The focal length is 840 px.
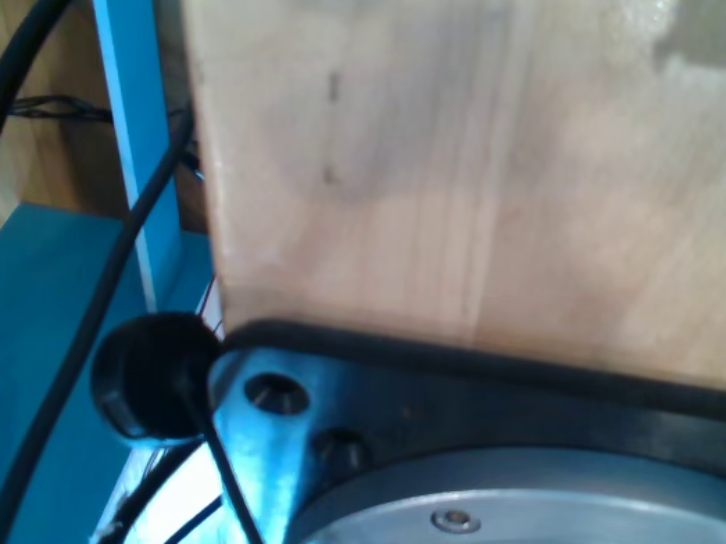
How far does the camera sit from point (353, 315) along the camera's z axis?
5.54 inches

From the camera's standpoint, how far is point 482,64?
0.344 ft

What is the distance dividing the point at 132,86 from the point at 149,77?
0.094 ft

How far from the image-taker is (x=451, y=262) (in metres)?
0.128

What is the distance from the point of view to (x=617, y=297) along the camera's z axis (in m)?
0.127

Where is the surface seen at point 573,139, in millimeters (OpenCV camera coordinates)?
(27, -17, 110)

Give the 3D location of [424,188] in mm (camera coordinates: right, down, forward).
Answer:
(9, -12, 119)

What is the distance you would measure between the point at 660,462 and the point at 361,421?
5.0 cm

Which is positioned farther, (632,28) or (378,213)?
(378,213)

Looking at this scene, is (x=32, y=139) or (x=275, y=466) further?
(x=32, y=139)

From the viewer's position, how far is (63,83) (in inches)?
49.92

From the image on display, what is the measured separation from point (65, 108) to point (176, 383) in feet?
4.080

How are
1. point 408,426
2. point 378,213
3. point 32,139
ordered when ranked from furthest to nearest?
point 32,139 > point 408,426 > point 378,213

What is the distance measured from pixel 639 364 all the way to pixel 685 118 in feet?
0.152

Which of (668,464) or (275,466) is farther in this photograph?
(275,466)

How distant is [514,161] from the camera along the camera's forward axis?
0.114 m

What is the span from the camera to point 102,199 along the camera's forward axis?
1413mm

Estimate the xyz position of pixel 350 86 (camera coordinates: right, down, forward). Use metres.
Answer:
(-0.002, -0.024, 0.110)

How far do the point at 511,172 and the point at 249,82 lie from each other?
3.7cm

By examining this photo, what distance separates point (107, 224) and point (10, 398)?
0.359 m

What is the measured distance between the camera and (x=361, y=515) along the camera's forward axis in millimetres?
148

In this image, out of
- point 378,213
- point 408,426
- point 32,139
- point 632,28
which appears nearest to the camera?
point 632,28

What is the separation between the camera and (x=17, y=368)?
120.5 centimetres
